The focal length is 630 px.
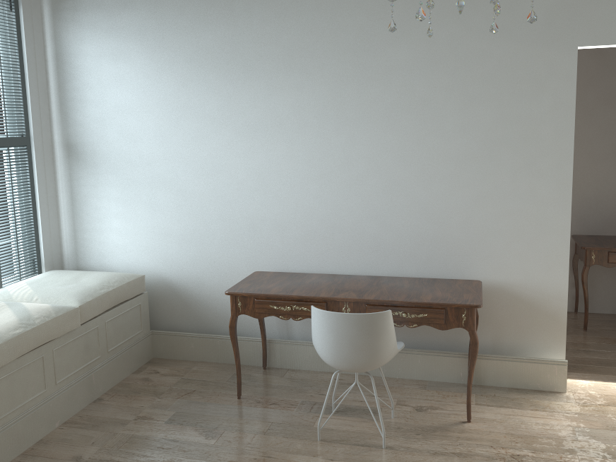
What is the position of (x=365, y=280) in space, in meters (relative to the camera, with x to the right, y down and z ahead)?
(0.35, 0.30, 3.81)

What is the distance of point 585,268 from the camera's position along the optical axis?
4.73 m

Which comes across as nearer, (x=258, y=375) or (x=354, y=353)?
(x=354, y=353)

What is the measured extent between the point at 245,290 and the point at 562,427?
186 cm

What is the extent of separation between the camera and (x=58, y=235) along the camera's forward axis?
460cm

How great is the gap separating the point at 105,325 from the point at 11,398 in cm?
84

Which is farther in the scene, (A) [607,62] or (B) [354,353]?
(A) [607,62]

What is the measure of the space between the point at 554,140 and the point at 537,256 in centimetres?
68

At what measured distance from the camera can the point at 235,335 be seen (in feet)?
12.1

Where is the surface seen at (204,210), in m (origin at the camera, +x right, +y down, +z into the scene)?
(-0.71, -0.14, 4.26)

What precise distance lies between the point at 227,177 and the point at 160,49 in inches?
38.0

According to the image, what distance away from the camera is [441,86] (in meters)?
3.73

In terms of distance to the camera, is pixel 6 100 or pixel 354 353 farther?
pixel 6 100

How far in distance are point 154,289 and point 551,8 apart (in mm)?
3124

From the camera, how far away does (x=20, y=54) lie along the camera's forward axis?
4.14 meters

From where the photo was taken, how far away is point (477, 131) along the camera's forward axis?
372cm

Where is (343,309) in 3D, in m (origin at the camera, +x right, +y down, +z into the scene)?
(0.20, 0.43, 3.47)

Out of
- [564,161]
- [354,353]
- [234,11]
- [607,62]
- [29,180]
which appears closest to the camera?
[354,353]

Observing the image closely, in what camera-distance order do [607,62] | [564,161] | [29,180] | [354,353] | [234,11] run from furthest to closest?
[607,62] → [29,180] → [234,11] → [564,161] → [354,353]

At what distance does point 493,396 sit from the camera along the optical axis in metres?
3.71

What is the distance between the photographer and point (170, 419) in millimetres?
3504

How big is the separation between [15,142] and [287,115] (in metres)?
1.81

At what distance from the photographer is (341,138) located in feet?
12.9
